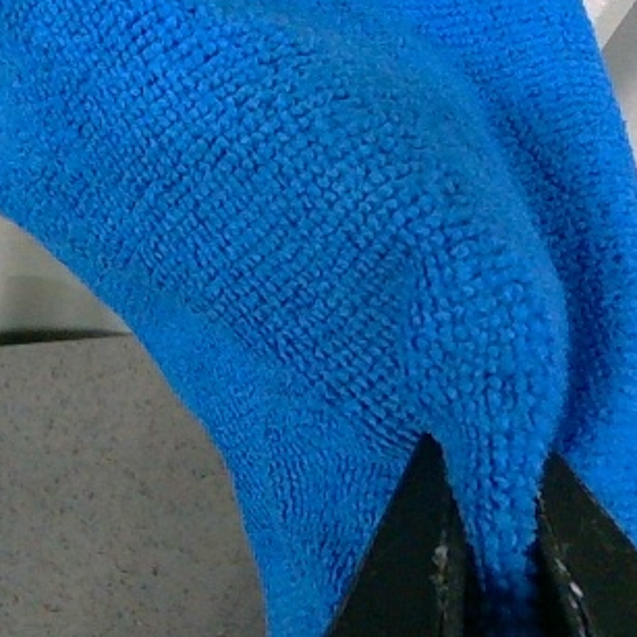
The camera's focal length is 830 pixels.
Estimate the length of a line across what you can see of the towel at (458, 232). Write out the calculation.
Physical size ≈ 8.4 cm
Endpoints: (172, 387), (629, 141)
Apparent size = sqrt((629 - 172)^2 + (387 - 141)^2) = 519 px
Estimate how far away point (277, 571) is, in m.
0.13
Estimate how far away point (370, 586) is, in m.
0.07
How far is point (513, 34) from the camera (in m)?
0.14
